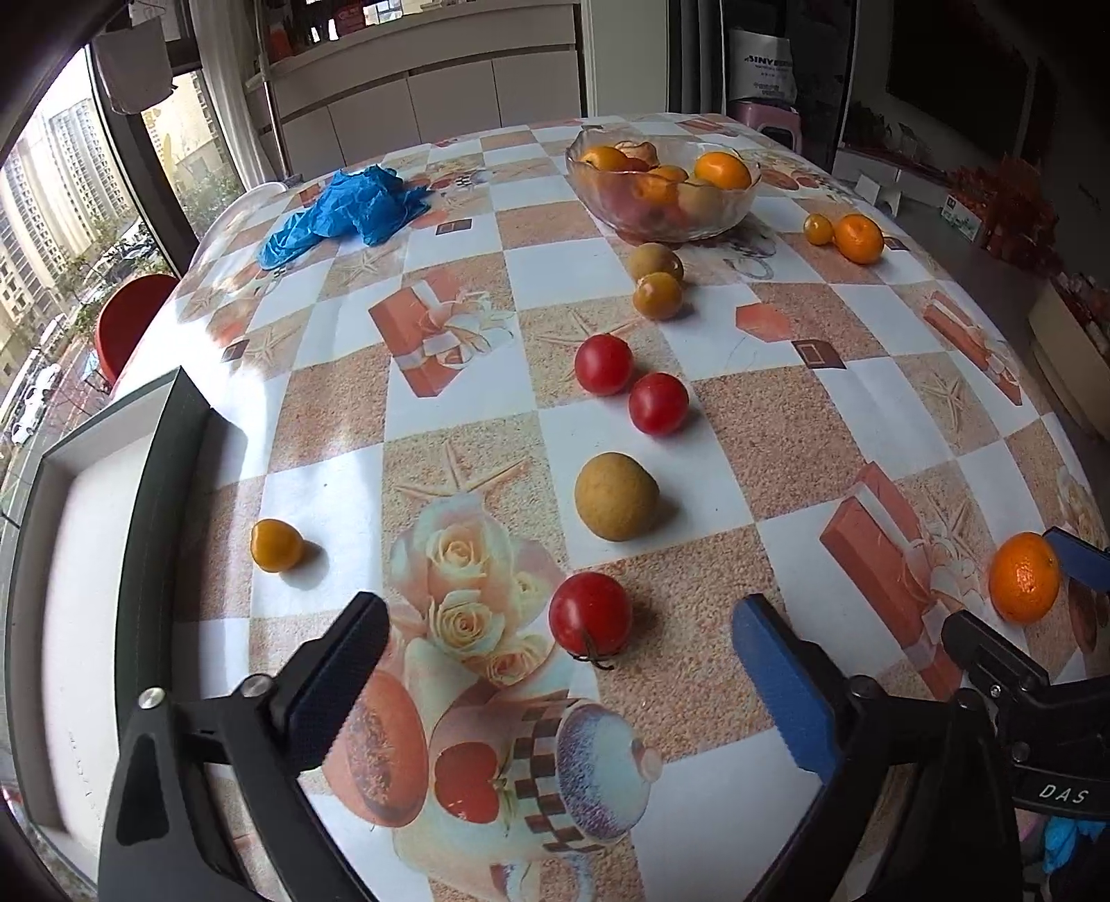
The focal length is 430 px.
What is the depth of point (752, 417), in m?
0.159
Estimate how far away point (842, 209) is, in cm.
26.2
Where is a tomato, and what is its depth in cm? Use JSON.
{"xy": [590, 613], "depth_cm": 10.7}
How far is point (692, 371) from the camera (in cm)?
17.3
